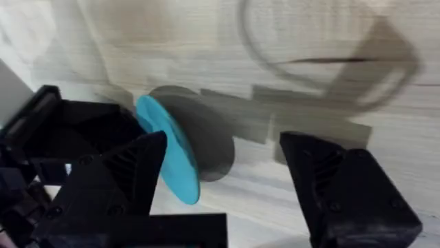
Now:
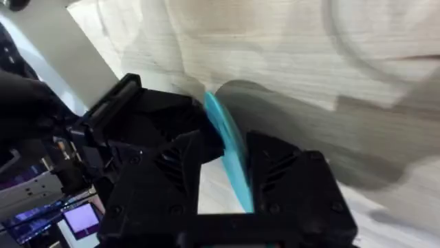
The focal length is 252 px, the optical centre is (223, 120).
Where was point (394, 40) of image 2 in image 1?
[284, 48]
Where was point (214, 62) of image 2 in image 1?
[140, 70]
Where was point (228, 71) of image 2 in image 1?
[154, 78]
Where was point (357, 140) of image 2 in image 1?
[269, 129]
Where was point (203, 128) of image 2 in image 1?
[134, 134]
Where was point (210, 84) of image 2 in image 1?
[137, 91]
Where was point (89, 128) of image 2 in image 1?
[6, 147]
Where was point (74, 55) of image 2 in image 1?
out of view
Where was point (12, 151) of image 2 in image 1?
out of view
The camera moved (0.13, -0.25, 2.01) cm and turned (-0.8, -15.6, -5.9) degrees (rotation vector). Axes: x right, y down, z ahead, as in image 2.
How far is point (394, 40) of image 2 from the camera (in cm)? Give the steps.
Match in image 1: (284, 48)
Lens distortion: small
Without the rotation = (284, 48) rotated by (0.8, 15.6, 5.9) degrees = (373, 47)
Parallax in x = 373 - 394 = -21 px
Pixels from centre = 373 - 223 = 150 px
Depth = (focal length × move right - pixels from centre × move ahead) / parallax = (252 × 0.13 - 150 × 2.01) / (-21) = (32.76 - 301.5) / (-21) = -268.74 / (-21) = 12.8 cm
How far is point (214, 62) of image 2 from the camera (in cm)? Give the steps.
Match in image 1: (140, 70)
Lens distortion: small
Without the rotation = (140, 70) rotated by (0.8, 15.6, 5.9) degrees = (217, 64)
Parallax in x = 217 - 214 = 3 px, too small to triangulate
Estimated depth ≈ 23.3 cm
